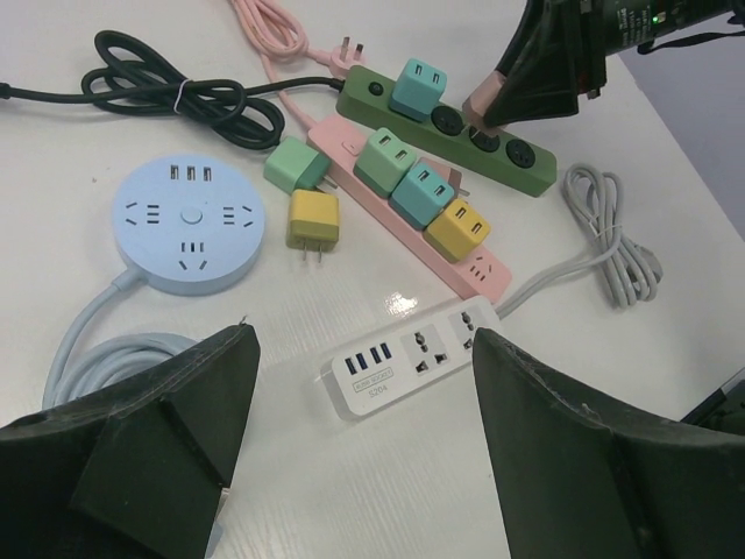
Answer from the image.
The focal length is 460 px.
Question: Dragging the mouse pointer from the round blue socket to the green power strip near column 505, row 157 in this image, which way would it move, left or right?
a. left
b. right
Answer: b.

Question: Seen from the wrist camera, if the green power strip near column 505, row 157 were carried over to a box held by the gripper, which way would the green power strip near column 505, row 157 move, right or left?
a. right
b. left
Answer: b.

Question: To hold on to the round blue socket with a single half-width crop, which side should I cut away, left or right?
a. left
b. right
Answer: b.

